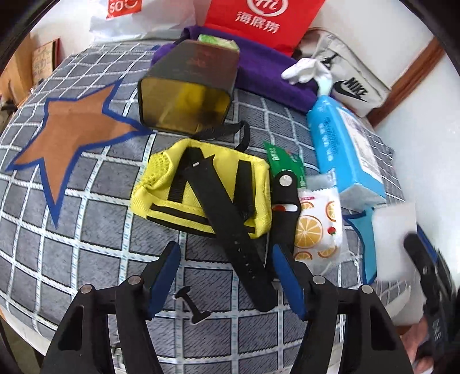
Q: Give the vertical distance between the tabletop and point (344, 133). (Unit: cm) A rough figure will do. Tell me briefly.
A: It's 6 centimeters up.
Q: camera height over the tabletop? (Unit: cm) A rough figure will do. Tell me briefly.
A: The camera is at 13 centimeters.
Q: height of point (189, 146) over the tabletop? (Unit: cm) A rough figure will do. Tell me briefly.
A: Its height is 2 centimeters.
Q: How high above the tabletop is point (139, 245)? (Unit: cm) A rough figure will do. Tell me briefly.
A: It's 0 centimeters up.
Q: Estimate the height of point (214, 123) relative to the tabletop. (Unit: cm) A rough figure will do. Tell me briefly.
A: It's 2 centimeters up.
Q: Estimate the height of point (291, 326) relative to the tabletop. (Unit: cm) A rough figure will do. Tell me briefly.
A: Its height is 0 centimeters.
